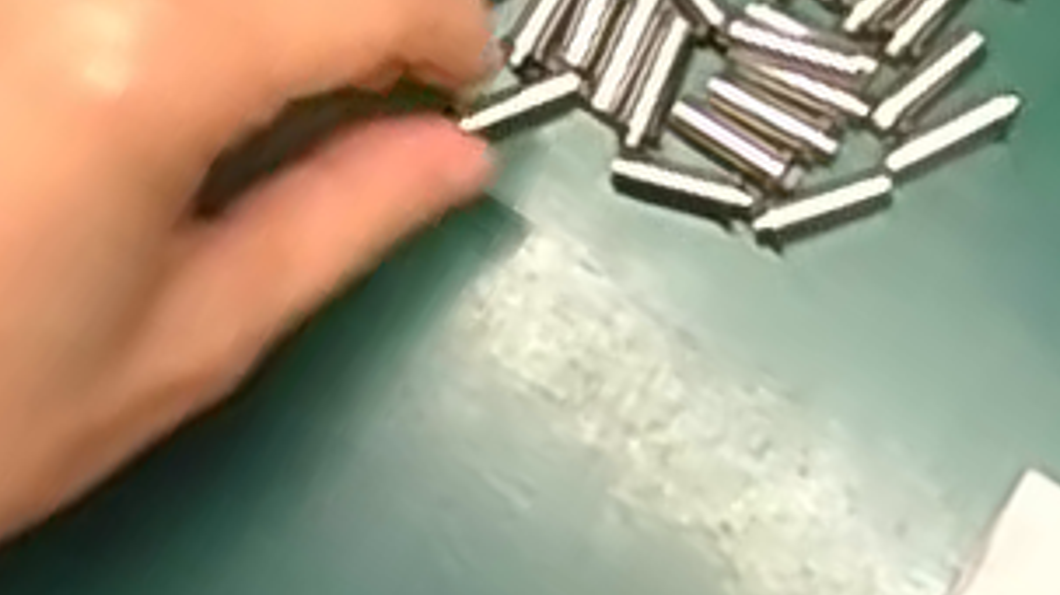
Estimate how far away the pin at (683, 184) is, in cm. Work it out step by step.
Edges: (610, 168), (755, 207)
Actual size ≈ 2.2 cm
Size in pixels = √((755 - 610)² + (207 - 168)²) = 150 px
Focal length ≈ 2120 px
Depth = focal length · actual size / size in pixels = 2120 · 2.2 / 150 = 31.1 cm
